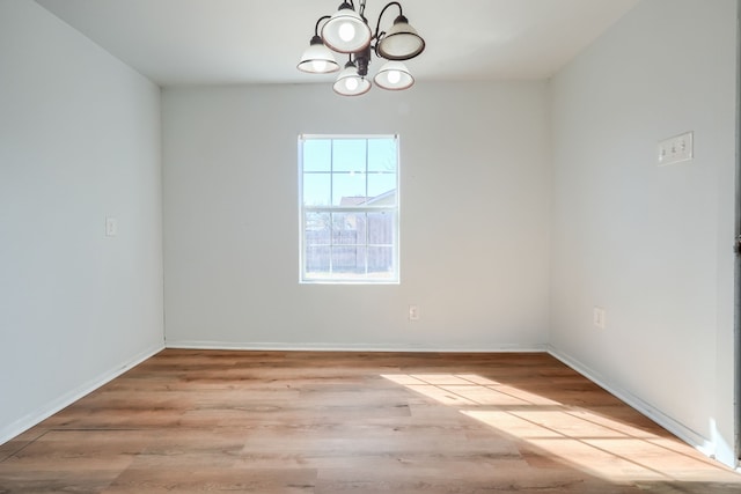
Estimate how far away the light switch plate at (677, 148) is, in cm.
185.0
